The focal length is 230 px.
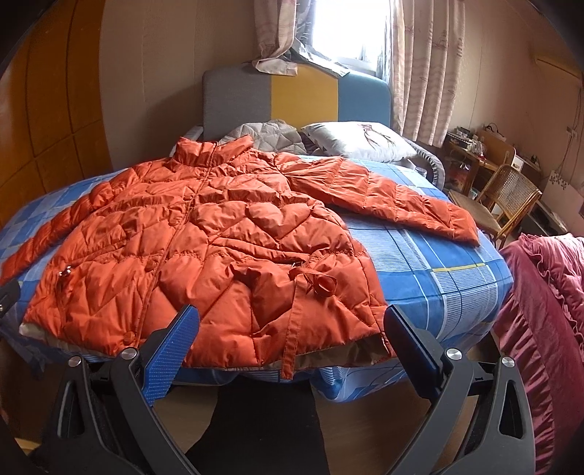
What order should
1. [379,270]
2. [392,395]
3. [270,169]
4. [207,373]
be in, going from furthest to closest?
[392,395] > [270,169] > [379,270] > [207,373]

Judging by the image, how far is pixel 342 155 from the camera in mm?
818

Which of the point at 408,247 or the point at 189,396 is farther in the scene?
the point at 189,396

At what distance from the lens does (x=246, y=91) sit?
96.5 cm

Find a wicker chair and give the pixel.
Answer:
[507,197]

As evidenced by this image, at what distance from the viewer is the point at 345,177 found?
0.423 meters

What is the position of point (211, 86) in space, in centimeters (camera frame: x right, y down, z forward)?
(-40.1, -81.9, 92.0)

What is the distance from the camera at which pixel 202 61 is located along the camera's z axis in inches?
39.40

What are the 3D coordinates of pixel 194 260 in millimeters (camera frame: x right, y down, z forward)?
(-103, 18, 232)

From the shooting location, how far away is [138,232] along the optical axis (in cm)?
26.7

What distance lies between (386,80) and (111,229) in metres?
1.624

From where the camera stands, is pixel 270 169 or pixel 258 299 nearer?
pixel 258 299

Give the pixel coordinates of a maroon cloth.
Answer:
(548, 311)

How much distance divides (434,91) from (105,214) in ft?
6.161

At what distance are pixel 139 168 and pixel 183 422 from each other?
77.6cm

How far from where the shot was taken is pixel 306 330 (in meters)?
0.164

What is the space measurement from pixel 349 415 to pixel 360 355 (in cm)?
58.1

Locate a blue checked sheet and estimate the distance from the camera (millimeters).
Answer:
(445, 278), 276 millimeters

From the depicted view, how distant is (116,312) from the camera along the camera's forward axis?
0.170 metres

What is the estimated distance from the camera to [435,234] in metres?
0.356

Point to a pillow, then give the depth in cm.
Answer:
(361, 143), 84.8 cm
